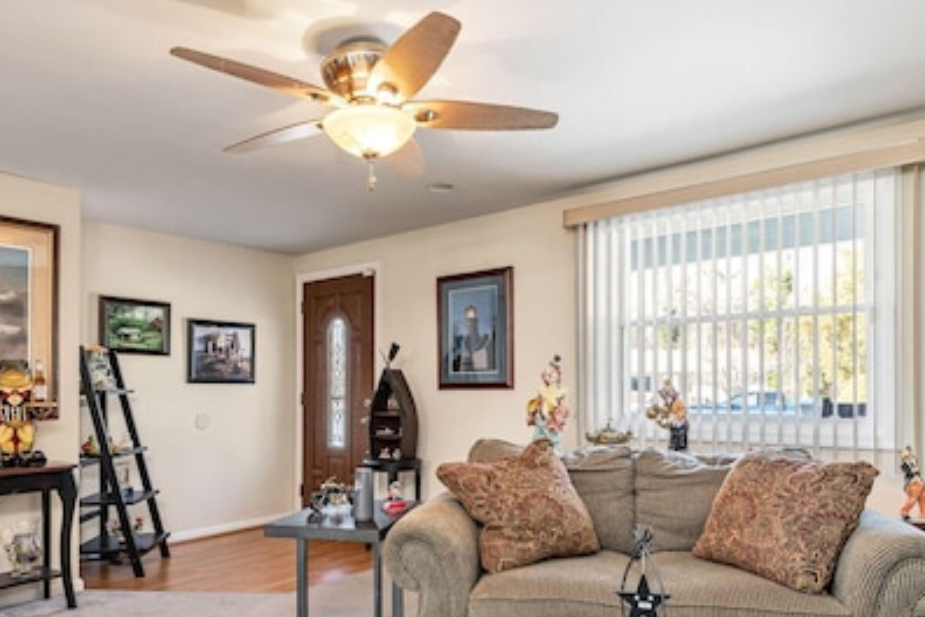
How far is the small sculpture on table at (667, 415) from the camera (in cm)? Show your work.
Endpoints: (652, 396), (688, 448)
True size: about 32.5 cm
Size in the image = sqrt((688 - 652)^2 + (448 - 396)^2) = 63 px
Focal length: about 650 px
Depth = focal length * true size / size in the image = 650 * 32.5 / 63 = 335.3 cm
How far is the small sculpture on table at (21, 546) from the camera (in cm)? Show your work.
Endpoints: (20, 518), (20, 575)
True size: about 32.1 cm
Size in the image = 575 - 518 = 57 px
Depth = focal length * true size / size in the image = 650 * 32.1 / 57 = 366.1 cm
